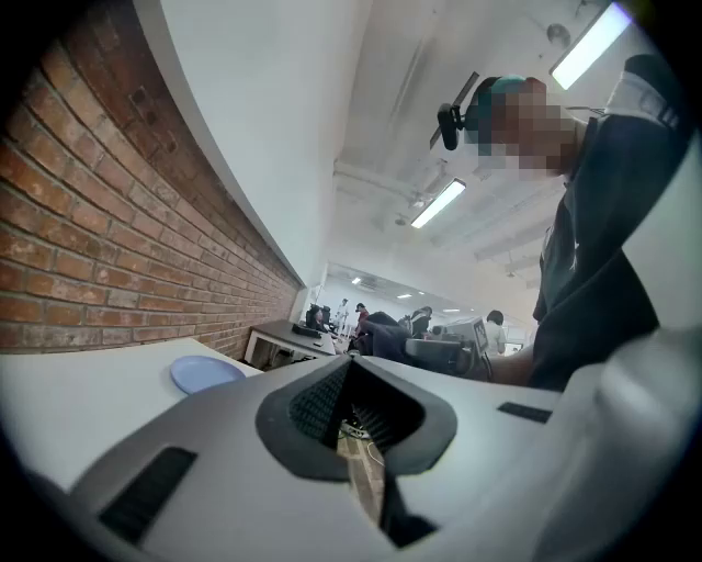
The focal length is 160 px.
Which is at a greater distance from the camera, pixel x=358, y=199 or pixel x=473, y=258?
pixel x=473, y=258
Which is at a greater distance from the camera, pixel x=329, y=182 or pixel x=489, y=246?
pixel x=489, y=246
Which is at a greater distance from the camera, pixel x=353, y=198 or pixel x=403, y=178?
pixel x=353, y=198
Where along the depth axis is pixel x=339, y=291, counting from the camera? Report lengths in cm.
about 424 cm
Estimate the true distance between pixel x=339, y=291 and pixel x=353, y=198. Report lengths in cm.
about 228 cm
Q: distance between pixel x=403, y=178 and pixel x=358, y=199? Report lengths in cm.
about 102 cm
